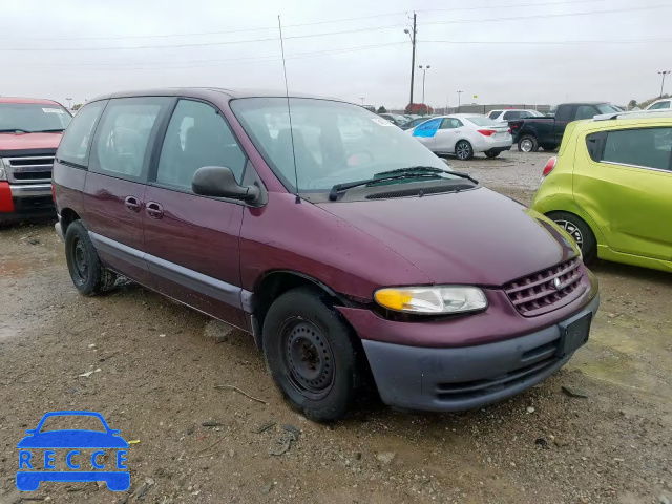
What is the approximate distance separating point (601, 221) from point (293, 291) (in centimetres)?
351

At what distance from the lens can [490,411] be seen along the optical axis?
113 inches

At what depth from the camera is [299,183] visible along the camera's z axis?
9.41ft

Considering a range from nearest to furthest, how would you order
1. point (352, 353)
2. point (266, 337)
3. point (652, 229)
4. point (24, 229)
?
point (352, 353), point (266, 337), point (652, 229), point (24, 229)

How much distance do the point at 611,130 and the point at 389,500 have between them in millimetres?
4312

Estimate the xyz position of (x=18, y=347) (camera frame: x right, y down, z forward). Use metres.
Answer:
(-2.26, 0.67, 3.78)

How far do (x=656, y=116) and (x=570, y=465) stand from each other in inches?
151

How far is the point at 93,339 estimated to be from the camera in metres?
3.87

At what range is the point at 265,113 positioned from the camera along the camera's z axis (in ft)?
10.6

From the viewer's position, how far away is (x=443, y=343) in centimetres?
223

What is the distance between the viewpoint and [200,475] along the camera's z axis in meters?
2.42

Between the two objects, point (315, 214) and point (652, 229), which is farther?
point (652, 229)

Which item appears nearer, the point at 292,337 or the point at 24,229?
the point at 292,337

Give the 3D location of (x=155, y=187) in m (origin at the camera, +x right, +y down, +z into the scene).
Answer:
(-1.19, -0.43, 3.51)

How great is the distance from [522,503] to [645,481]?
0.59 metres

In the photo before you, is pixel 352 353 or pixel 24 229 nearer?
pixel 352 353

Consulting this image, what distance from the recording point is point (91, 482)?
7.86 feet

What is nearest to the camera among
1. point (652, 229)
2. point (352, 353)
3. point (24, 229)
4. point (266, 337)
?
point (352, 353)

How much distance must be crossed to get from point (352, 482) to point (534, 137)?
18.3 meters

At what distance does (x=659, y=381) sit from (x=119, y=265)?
3790 mm

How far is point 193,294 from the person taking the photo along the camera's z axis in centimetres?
338

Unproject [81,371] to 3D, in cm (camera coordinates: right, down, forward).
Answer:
(-162, 76, 338)

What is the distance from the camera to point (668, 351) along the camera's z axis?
11.7 feet
